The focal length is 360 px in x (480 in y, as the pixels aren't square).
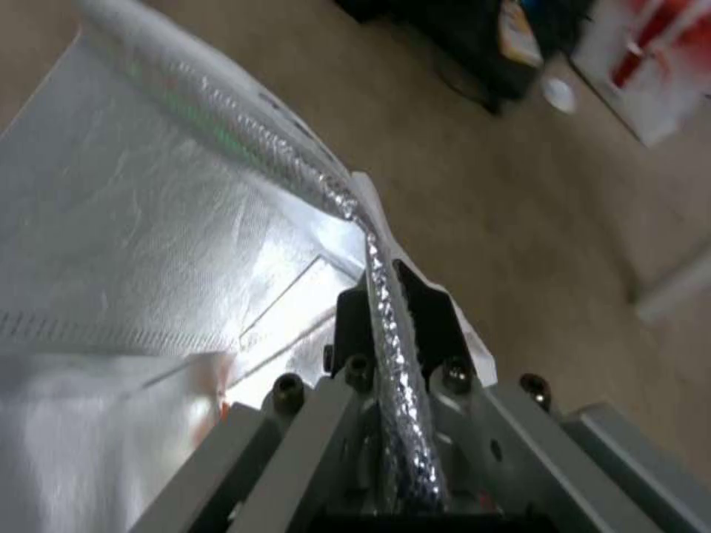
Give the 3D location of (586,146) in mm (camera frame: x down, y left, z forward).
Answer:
(-232, -581, 899)

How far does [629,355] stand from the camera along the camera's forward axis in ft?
2.079

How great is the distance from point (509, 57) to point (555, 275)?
412 mm

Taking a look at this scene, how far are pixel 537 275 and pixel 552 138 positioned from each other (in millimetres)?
354

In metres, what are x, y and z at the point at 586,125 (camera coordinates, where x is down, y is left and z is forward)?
(-0.283, -0.606, 0.938)

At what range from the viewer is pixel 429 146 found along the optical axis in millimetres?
766

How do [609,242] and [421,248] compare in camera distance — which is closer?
[421,248]

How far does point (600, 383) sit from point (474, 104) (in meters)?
0.535

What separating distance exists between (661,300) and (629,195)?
29.0cm

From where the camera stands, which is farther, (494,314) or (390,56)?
(390,56)

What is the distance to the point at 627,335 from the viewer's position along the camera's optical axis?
65.4 centimetres

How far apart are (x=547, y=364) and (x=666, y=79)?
0.727 m

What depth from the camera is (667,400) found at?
0.607 metres

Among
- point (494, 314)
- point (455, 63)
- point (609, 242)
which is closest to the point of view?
point (494, 314)

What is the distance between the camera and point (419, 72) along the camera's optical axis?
87.5 centimetres

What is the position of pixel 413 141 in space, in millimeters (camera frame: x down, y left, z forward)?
(-202, -121, 762)

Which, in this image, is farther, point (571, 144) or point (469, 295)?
point (571, 144)

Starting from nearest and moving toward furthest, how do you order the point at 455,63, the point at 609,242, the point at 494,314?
the point at 494,314
the point at 609,242
the point at 455,63

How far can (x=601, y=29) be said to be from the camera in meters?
0.972

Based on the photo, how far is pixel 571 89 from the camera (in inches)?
39.08

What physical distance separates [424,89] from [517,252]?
36.7cm

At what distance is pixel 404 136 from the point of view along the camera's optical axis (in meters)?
0.763

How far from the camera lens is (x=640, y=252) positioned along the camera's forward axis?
2.519ft
